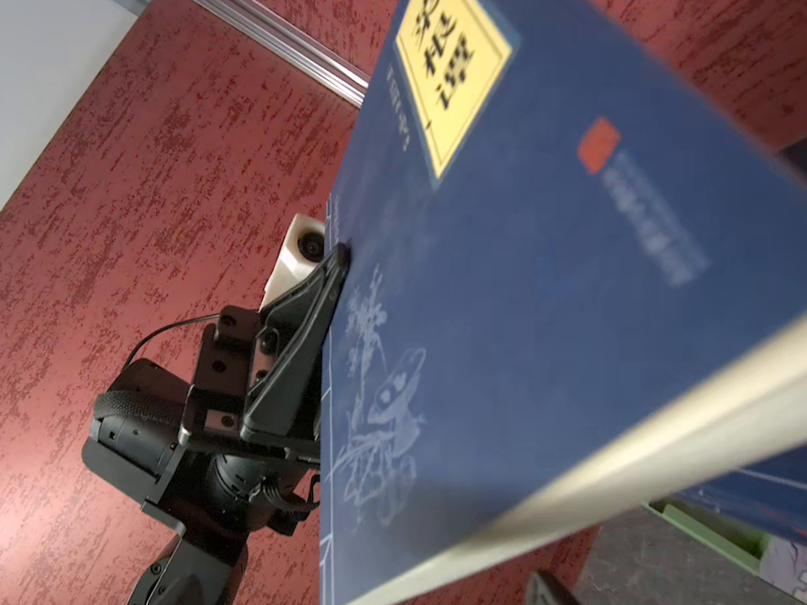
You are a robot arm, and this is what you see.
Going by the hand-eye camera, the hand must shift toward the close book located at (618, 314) up.
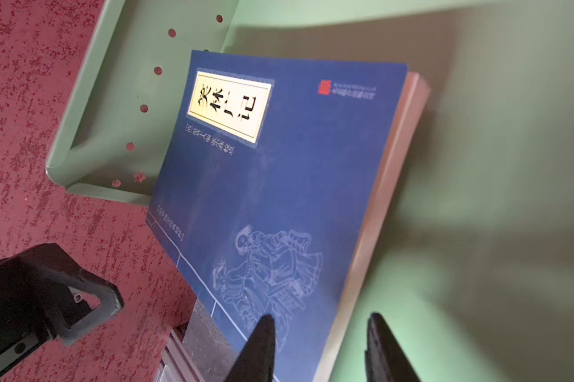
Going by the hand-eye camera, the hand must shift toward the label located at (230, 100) up.
